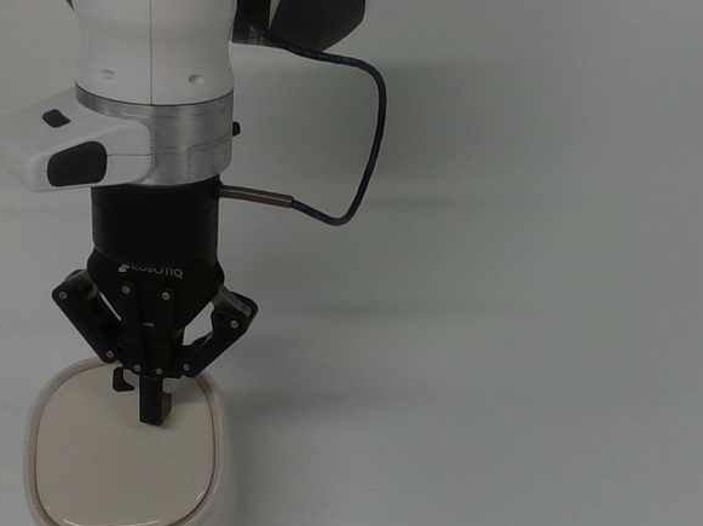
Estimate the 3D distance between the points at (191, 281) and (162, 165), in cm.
8.9
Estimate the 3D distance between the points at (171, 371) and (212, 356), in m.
0.032
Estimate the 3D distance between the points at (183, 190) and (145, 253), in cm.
4.2
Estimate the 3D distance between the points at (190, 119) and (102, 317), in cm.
16.8
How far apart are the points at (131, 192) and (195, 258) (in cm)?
5.4
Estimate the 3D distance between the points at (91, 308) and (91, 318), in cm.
0.7
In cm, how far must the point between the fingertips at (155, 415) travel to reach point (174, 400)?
2.1
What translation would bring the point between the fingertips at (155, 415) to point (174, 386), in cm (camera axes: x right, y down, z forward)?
1.6, -2.1, -1.6
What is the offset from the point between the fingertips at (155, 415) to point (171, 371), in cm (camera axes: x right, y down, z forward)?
1.6, -3.2, -3.1
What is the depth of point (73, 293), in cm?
67.0
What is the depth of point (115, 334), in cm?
69.9
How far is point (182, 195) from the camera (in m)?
0.613
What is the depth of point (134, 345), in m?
0.675
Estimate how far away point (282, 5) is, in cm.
64.2
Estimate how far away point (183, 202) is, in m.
0.610
